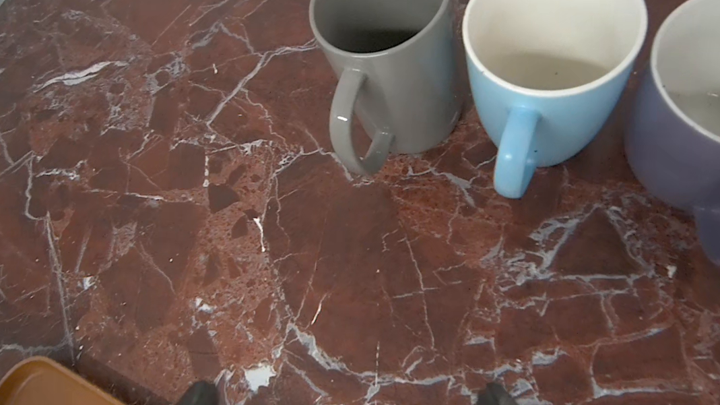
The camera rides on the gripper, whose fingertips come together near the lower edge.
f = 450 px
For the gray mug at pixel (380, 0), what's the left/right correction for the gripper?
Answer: 30 mm right
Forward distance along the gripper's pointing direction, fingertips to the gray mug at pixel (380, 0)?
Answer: 238 mm
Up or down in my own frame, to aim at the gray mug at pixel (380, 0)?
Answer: Up
